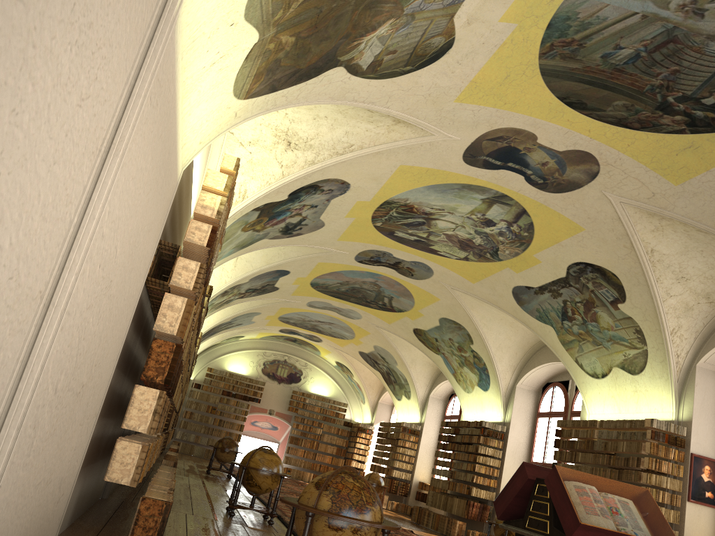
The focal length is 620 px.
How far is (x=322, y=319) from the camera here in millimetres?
28743

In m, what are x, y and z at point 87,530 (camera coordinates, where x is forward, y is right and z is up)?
(7.46, -3.25, -3.02)

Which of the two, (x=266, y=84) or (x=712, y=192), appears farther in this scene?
(x=712, y=192)

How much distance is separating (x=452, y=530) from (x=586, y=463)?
252 inches

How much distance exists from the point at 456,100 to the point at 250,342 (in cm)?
2885

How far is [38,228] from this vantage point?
301 centimetres

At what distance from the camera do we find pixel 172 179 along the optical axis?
21.5 ft

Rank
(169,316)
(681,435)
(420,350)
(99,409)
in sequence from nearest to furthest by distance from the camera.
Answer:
(99,409), (169,316), (681,435), (420,350)

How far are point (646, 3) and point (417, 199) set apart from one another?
23.2 ft

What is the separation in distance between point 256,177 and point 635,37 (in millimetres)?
6616

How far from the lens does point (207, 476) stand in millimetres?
21114

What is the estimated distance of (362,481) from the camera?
6314mm

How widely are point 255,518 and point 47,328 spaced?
10.2 m

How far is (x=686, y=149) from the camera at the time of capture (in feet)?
32.2

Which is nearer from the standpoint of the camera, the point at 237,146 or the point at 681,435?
the point at 237,146

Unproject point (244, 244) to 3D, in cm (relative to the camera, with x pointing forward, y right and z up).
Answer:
(1489, -271, 86)

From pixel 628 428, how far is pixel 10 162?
47.1ft

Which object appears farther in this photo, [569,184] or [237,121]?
[569,184]

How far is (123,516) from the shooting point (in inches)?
356

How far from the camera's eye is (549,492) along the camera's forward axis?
22.7 ft

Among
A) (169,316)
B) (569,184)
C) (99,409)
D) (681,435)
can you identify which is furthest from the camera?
(681,435)

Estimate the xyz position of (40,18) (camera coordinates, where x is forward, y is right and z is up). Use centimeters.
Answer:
(231, -118, 98)

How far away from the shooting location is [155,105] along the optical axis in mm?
4460
